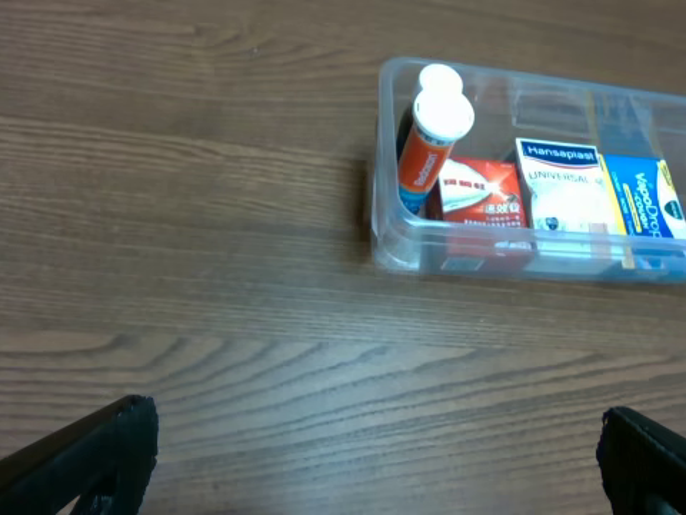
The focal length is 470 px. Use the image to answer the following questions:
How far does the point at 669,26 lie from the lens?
0.55m

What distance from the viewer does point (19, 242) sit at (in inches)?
12.92

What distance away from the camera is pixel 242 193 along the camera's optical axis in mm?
368

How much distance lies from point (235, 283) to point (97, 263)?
0.09 metres

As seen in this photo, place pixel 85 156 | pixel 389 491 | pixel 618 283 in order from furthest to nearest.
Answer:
pixel 618 283 → pixel 85 156 → pixel 389 491

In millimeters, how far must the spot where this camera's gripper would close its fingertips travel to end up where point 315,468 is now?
230

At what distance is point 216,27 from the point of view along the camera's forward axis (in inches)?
16.88

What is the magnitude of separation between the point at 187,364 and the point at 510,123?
30.7cm

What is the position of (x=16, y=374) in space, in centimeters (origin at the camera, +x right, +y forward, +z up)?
(-20.0, 29.7, -7.1)

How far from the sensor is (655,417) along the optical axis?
0.35 metres

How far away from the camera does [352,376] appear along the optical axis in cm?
32.5

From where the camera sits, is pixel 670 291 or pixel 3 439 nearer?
pixel 3 439

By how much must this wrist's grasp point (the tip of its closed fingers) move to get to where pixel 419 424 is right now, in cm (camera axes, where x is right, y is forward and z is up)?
(4.8, 22.4, -8.2)

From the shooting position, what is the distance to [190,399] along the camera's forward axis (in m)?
0.30

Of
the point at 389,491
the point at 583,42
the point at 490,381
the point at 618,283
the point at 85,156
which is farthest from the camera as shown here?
the point at 583,42

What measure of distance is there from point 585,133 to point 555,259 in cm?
13.4

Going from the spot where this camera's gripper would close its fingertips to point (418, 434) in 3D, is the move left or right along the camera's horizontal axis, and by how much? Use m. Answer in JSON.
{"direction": "right", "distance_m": 0.046}

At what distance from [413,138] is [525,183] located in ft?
0.47

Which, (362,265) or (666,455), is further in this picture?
(362,265)

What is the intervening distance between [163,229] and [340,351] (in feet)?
0.51

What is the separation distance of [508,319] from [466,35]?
0.31 metres

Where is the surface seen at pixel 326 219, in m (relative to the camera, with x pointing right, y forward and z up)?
(-0.012, 0.370, 0.030)

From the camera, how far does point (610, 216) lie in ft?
1.19

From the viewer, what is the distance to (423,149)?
261mm

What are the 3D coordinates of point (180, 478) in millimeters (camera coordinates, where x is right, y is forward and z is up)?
(-98, 287, -134)

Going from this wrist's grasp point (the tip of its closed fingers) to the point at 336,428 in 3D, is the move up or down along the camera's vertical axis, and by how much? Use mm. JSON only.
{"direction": "down", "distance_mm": 80}

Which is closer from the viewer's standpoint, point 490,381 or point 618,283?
point 490,381
